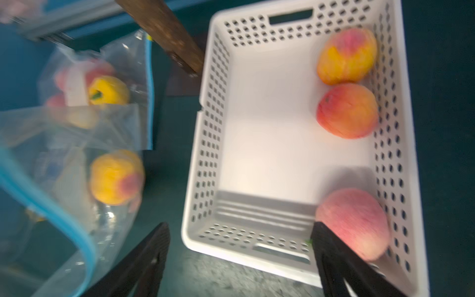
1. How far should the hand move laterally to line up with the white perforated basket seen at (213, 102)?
Left: 4.3cm
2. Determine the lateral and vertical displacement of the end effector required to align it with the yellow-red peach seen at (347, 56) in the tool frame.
Right: 15.0cm, up: 8.1cm
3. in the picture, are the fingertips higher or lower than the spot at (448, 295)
Higher
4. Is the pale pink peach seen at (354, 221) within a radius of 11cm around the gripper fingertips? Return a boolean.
False
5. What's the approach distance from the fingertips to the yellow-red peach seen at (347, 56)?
Roughly 19.3cm
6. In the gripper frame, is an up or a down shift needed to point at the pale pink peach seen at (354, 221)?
Down
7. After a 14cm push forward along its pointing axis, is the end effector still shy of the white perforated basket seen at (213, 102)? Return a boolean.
True
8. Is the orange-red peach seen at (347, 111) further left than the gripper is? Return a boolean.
False
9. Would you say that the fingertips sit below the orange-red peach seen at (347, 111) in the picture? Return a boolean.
True
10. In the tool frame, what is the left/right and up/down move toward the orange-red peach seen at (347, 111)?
Right: 14.1cm, up: 2.3cm
